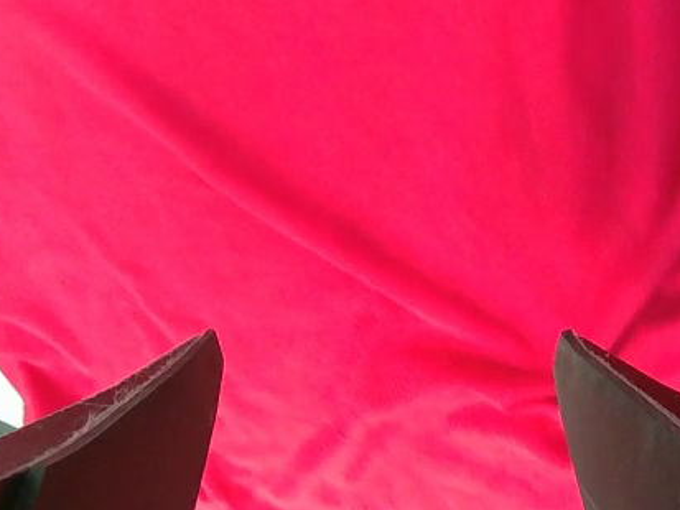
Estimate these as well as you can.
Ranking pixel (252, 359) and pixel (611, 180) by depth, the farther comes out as pixel (252, 359).
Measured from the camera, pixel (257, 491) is 0.32m away.
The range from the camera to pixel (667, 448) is 0.08m.
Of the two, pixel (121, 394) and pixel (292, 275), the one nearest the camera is pixel (121, 394).
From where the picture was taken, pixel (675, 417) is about 0.09m away.
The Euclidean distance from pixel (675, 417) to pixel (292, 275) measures 0.17m.
